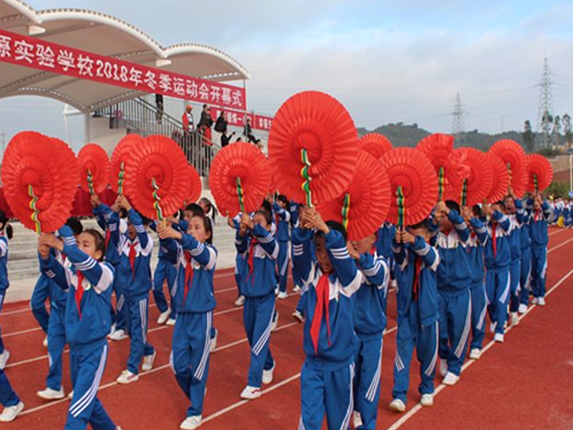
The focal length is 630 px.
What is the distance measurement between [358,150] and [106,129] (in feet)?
63.8

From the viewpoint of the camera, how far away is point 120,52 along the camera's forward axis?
18.9m

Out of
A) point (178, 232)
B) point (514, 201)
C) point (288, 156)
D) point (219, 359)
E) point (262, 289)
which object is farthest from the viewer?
point (514, 201)

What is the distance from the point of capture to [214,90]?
21.8 metres

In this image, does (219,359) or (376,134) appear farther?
(376,134)

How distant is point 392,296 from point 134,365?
20.9 ft

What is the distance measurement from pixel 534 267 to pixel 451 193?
5.23 meters

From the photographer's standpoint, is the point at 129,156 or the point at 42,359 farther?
the point at 42,359

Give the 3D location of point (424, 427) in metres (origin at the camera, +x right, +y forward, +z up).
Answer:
(1.15, 5.46, -1.80)

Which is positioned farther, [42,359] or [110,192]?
[110,192]

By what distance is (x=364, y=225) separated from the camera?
4.18 meters

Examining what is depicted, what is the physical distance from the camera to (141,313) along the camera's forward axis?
678 cm

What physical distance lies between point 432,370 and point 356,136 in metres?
3.12

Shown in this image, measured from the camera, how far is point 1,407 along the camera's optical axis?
5.63 metres

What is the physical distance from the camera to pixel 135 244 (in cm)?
709

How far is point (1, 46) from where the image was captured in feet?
43.6

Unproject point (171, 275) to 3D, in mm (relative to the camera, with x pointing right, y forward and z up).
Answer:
(-1686, 9038, -889)

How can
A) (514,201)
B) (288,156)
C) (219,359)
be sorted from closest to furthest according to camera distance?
(288,156) < (219,359) < (514,201)

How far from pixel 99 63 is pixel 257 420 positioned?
42.9ft

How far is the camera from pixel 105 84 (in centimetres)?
1824

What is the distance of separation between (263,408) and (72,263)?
2.48 m

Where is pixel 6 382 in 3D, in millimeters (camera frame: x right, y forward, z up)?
(-2434, 5247, -1464)

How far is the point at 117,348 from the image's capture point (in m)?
7.74
